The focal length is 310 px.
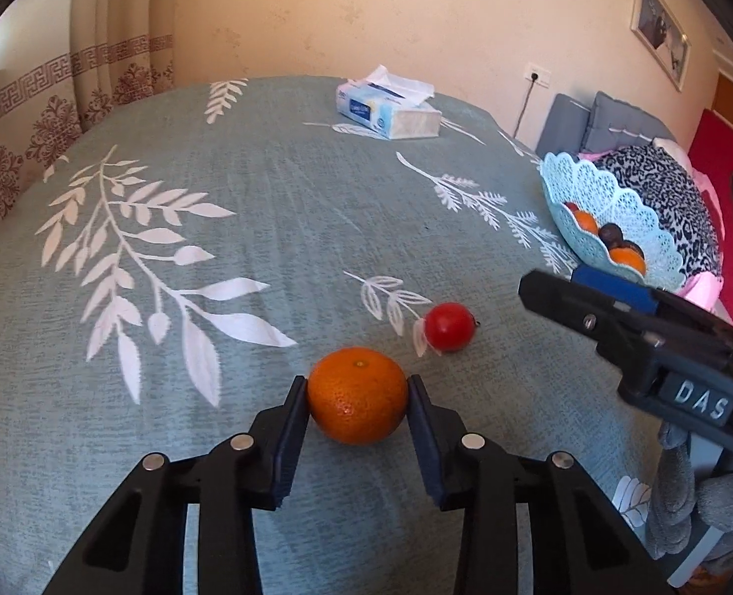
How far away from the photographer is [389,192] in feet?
0.851

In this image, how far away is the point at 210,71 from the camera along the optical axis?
745 millimetres

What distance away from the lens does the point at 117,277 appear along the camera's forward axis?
0.154 meters

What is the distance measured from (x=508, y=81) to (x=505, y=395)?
148.8cm

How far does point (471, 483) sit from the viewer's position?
0.064 m

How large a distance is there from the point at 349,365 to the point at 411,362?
0.189 ft

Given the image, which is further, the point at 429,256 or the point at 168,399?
the point at 429,256

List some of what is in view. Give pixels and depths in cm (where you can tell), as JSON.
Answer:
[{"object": "tissue box", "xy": [388, 107], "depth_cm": 31.2}, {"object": "small red fruit", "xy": [449, 326], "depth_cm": 15.3}, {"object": "orange mandarin", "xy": [357, 395], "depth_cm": 10.1}, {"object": "patterned fabric", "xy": [660, 186]}]

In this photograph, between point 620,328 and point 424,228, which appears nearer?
point 620,328

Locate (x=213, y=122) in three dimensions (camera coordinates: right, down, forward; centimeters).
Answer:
(-19.8, -23.1, 31.8)

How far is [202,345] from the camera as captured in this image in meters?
0.140

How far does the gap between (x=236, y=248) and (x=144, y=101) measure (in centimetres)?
45.5

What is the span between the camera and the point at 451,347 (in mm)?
157

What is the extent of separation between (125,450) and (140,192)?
0.223 metres

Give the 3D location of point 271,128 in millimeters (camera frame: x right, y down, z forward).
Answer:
(-113, -205, 317)

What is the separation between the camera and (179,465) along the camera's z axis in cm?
6.5

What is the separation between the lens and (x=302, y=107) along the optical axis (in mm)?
377

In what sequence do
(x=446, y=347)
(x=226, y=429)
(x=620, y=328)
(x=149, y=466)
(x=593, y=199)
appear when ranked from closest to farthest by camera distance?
(x=149, y=466)
(x=620, y=328)
(x=226, y=429)
(x=446, y=347)
(x=593, y=199)
